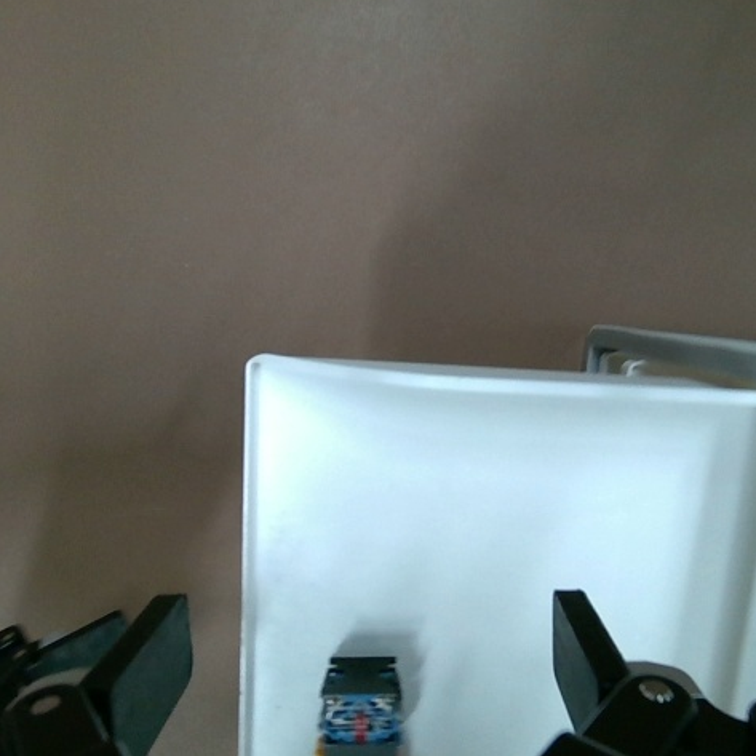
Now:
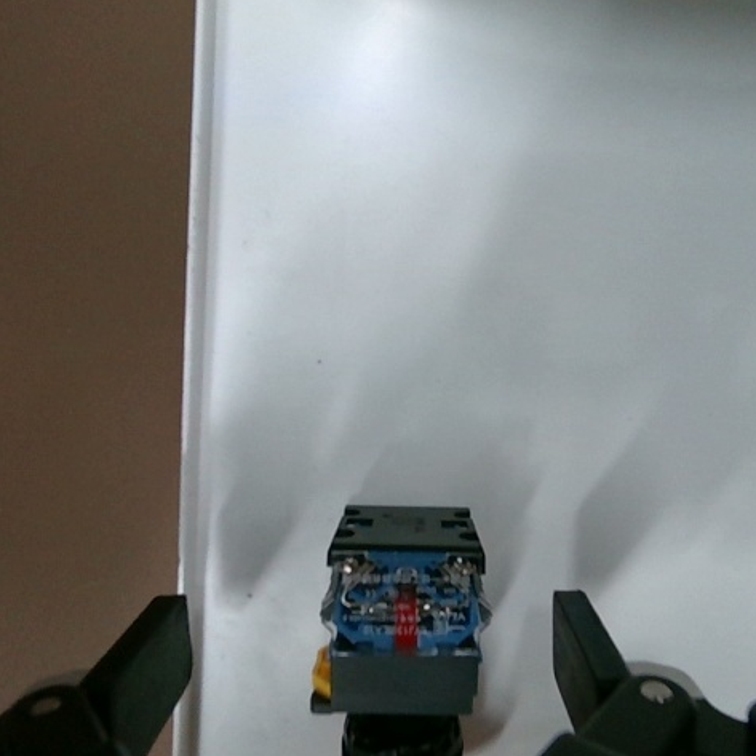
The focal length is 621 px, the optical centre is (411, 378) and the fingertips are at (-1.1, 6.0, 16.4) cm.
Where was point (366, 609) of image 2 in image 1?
[340, 723]
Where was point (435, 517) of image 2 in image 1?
[377, 666]
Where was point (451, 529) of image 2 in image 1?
[384, 674]
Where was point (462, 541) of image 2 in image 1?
[389, 683]
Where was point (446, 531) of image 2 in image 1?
[382, 676]
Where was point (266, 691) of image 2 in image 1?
out of view
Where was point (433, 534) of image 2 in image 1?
[375, 679]
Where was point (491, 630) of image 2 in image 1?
[405, 730]
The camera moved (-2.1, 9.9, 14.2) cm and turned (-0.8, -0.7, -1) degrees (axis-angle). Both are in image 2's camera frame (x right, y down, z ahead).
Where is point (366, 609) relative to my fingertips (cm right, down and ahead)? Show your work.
In image 1: (340, 723)
Lens distortion: small
Without the rotation = (340, 723) rotated by (0.8, 0.7, 1) degrees = (342, 710)
Disparity in y = 710 - 609 = 101 px
Pixels from centre = 710 - 378 = 332 px
Depth = (focal length * move down - pixels from centre * move ahead) / disparity = (621 * 9.9 - 332 * 14.2) / 101 = (6147.9 - 4714.4) / 101 = 1433.5 / 101 = 14.2 cm
Right of the camera = (x - centre x) * depth / focal length = (366 - 411) * 14.2 / 621 = -1.0 cm
Down from the camera = (y - centre y) * depth / focal length = (609 - 378) * 14.2 / 621 = 5.3 cm
Offset = (right, down, depth) - fingertips = (-1.0, 5.3, 14.2) - (-1.1, 6.0, 16.4) = (0.1, -0.7, -2.2) cm
Between the fingers? yes
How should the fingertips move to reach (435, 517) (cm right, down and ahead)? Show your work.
In image 1: (377, 666)
Lens distortion: small
Without the rotation = (377, 666) rotated by (0.8, 0.7, 1) degrees = (380, 655)
Disparity in y = 655 - 517 = 138 px
Pixels from centre = 655 - 378 = 277 px
Depth = (focal length * move down - pixels from centre * move ahead) / disparity = (621 * 9.9 - 277 * 14.2) / 138 = (6147.9 - 3933.4) / 138 = 2214.5 / 138 = 16.0 cm
Right of the camera = (x - centre x) * depth / focal length = (435 - 411) * 16.0 / 621 = 0.6 cm
Down from the camera = (y - centre y) * depth / focal length = (517 - 378) * 16.0 / 621 = 3.6 cm
Offset = (right, down, depth) - fingertips = (0.6, 3.6, 16.0) - (-1.1, 6.0, 16.4) = (1.7, -2.4, -0.4) cm
Between the fingers? no
